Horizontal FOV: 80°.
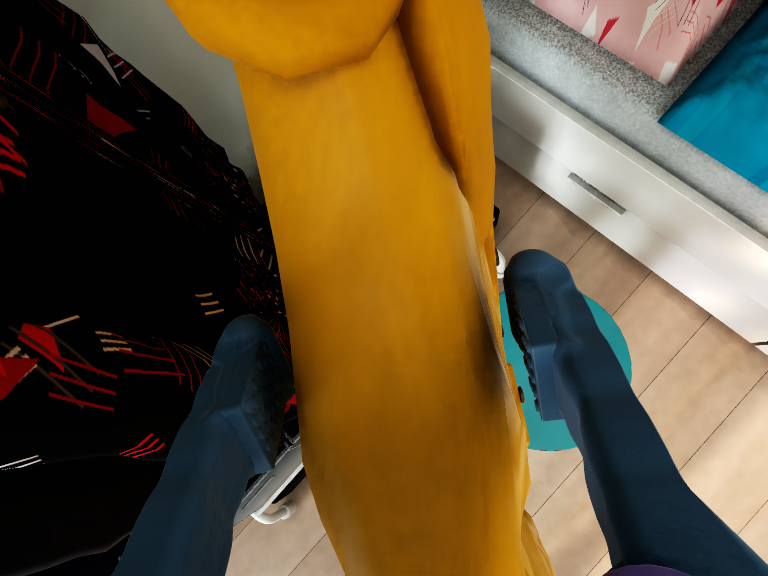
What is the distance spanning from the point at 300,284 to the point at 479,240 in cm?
10.1

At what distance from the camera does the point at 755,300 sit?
0.977 metres

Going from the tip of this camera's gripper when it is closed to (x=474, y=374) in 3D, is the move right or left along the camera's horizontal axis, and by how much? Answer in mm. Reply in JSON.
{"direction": "right", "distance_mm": 19}

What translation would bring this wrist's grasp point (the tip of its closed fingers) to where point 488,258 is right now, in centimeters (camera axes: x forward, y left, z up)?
(21.5, -7.8, 3.5)

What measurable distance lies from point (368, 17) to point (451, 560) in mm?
116

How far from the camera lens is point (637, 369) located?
1262 mm

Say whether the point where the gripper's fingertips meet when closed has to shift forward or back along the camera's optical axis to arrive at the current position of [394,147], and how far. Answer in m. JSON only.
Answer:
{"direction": "back", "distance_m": 0.031}

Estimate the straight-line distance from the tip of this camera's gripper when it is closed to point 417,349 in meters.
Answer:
0.033

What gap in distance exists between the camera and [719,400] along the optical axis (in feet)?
3.984

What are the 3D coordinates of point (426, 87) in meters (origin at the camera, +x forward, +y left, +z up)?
(0.109, -0.010, 0.048)

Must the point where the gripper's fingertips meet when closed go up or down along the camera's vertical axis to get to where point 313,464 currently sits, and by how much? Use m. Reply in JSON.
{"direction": "down", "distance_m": 0.031}

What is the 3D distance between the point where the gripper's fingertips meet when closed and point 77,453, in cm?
24.2

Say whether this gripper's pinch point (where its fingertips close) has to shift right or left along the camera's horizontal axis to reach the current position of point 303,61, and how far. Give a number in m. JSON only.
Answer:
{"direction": "left", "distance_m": 0.018}

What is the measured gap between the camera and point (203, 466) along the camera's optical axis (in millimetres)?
92

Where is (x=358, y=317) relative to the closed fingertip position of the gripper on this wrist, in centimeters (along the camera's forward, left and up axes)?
(-3.2, 0.8, 0.5)

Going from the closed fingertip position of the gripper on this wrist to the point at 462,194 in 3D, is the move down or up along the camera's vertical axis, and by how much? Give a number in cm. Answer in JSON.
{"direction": "up", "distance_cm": 4.0}

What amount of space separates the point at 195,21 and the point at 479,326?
3.48 inches

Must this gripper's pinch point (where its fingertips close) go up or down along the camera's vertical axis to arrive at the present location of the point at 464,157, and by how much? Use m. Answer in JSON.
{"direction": "up", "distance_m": 0.046}

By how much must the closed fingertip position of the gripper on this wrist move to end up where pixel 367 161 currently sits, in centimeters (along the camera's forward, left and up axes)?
(-3.3, 0.6, 4.1)

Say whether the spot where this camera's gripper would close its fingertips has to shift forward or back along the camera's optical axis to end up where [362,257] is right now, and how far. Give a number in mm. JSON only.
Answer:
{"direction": "back", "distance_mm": 32}
